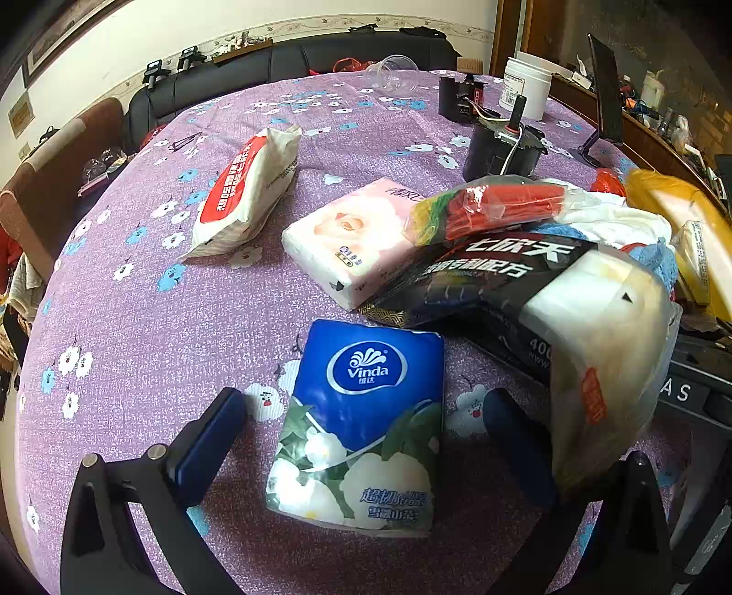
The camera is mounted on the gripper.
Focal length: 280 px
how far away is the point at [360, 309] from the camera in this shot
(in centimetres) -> 13.1 cm
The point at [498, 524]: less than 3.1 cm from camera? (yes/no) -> no
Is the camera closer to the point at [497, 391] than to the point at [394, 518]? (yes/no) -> no
